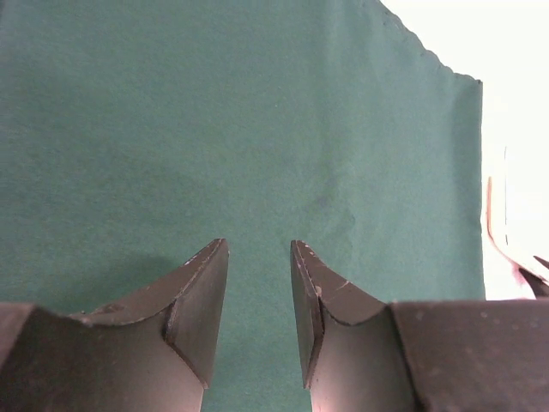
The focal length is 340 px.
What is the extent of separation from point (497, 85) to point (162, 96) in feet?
1.816

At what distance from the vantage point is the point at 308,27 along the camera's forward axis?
0.263 m

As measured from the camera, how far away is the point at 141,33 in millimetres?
181

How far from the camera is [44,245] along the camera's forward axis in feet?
0.476

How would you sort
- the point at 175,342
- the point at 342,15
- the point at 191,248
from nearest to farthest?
the point at 175,342 < the point at 191,248 < the point at 342,15

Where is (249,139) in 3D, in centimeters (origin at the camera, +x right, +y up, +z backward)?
(-1.8, 4.6, -21.8)

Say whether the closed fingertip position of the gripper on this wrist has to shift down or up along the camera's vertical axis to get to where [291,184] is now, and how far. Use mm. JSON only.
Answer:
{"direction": "up", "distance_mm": 35}

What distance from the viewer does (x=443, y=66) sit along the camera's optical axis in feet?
1.284

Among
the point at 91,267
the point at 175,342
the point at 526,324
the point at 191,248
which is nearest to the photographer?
the point at 526,324

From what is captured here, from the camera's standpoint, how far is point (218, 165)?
0.663ft

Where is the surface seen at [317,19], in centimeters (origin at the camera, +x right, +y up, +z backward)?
(3.3, 15.5, -27.0)

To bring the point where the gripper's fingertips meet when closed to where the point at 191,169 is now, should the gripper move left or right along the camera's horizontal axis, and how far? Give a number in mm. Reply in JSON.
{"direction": "left", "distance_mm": 43}

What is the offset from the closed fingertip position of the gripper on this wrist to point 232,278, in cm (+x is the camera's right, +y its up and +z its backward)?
(-2.1, -2.4, -5.1)

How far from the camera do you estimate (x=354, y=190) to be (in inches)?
10.95

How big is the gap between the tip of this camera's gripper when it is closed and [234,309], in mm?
67

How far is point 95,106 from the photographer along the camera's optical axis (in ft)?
0.536

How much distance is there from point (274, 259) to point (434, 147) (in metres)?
0.255

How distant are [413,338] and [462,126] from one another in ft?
1.433

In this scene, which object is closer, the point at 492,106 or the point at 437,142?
the point at 437,142

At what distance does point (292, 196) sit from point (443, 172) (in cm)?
23.2

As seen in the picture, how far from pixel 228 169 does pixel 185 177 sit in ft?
0.094

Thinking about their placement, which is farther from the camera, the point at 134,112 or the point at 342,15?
the point at 342,15

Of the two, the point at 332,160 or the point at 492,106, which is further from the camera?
the point at 492,106

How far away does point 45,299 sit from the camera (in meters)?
0.144

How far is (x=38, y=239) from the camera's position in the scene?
144 mm

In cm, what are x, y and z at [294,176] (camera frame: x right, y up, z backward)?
(1.3, 2.4, -23.9)

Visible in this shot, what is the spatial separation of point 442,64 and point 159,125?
35.5cm
